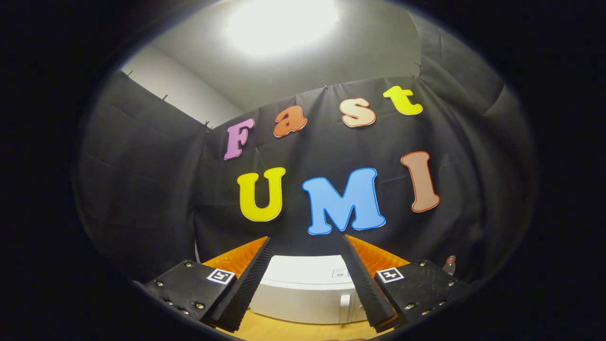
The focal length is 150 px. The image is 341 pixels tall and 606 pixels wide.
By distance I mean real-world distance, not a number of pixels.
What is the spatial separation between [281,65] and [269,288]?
227.7 cm

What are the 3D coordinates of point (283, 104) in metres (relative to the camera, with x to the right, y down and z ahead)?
(-0.161, -0.562, 0.941)

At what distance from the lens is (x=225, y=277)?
0.062 metres

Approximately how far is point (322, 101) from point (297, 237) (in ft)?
2.858

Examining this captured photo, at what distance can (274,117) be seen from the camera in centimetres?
91.5

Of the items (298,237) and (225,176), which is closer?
(298,237)

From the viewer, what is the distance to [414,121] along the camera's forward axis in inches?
24.16

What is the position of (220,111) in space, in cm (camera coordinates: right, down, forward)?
(-119.1, -102.7, 170.1)

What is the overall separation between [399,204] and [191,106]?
2113 mm

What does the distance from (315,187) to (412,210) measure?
17.13 inches

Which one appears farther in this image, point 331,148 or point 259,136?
point 259,136

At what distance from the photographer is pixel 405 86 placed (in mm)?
699

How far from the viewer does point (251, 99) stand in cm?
199.1

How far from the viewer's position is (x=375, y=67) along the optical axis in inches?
57.45

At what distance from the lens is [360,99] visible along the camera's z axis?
0.765 metres

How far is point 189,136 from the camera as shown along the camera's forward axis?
89.8cm

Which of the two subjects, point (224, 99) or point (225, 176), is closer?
point (225, 176)
